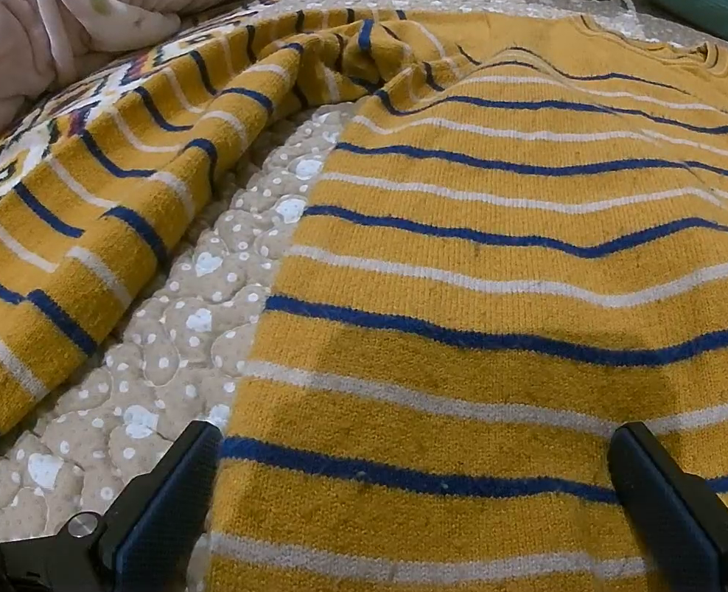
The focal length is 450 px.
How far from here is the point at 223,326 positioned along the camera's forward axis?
133mm

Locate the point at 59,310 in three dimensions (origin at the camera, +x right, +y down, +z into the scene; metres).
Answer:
(-0.094, 0.004, 0.116)

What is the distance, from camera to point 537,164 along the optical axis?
158 millimetres

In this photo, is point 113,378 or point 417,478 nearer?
point 417,478

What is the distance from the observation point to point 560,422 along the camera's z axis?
0.097 meters

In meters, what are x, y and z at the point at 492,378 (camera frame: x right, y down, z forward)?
(0.031, 0.020, 0.105)

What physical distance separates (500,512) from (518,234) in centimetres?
8.9

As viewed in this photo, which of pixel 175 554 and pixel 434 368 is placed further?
pixel 434 368

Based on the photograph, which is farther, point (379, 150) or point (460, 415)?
point (379, 150)

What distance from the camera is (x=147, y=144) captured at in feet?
0.668

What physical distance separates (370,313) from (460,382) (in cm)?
3.0

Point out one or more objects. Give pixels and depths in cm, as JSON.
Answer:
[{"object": "beige dotted quilted bedspread", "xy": [180, 332], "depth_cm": 13.2}, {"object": "yellow knit sweater", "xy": [533, 273], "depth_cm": 12.7}]

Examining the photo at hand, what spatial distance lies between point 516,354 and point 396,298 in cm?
3.5

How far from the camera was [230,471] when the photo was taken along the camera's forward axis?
0.294ft

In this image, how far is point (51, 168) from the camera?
169 mm

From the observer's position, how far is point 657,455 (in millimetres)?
78

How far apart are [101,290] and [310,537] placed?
9.8cm

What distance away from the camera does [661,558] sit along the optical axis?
2.58 inches
